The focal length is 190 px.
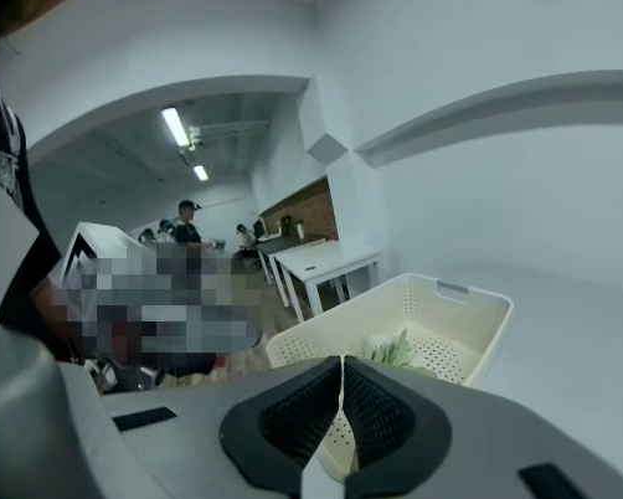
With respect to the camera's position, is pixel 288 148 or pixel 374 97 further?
pixel 288 148

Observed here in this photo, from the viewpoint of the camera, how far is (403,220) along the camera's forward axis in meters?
1.184

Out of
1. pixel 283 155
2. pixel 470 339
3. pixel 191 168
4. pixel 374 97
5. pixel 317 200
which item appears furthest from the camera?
pixel 191 168

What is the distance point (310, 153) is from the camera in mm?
1526

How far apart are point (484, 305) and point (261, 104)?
3.449 metres

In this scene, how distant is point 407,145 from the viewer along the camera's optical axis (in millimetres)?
994

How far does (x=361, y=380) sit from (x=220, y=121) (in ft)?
12.758

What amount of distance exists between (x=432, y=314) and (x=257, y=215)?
17.625 ft

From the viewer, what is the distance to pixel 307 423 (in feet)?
0.215

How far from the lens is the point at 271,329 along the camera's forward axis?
1.813 metres

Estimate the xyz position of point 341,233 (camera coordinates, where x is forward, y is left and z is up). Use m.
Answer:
(1.643, -0.266, 0.139)

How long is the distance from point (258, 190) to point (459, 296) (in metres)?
4.848

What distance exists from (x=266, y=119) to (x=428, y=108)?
293.3 centimetres

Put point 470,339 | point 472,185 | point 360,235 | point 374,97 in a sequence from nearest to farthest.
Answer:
point 470,339, point 472,185, point 374,97, point 360,235

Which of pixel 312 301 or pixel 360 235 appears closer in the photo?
pixel 312 301

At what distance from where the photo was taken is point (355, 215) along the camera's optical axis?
4.582 ft

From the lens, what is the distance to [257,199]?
5.001 meters

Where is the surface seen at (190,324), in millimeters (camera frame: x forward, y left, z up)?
(128, 94, -55)

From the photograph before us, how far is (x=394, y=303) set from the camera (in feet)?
1.315

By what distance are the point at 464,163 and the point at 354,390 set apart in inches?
43.13

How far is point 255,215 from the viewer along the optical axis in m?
5.269

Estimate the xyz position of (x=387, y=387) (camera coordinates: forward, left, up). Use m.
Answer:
(0.062, -0.030, -0.058)

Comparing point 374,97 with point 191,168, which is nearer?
point 374,97
